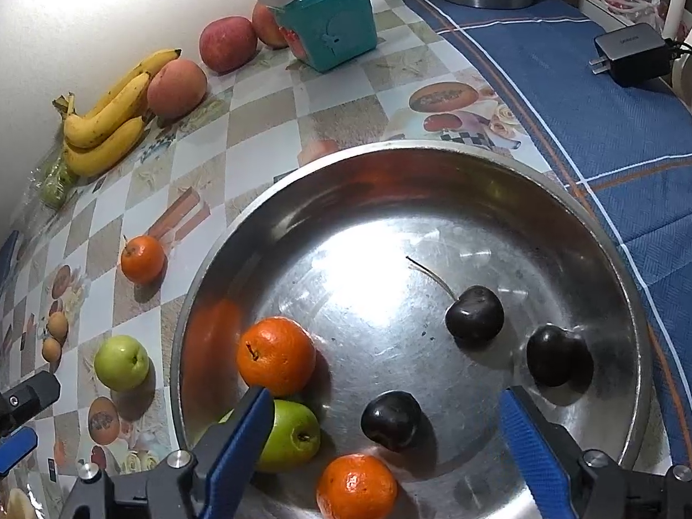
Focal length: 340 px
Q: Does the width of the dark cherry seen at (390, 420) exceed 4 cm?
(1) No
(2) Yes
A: (1) No
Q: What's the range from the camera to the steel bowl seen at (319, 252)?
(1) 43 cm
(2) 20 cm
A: (2) 20 cm
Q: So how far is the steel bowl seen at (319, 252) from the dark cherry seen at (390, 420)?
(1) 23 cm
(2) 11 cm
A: (2) 11 cm
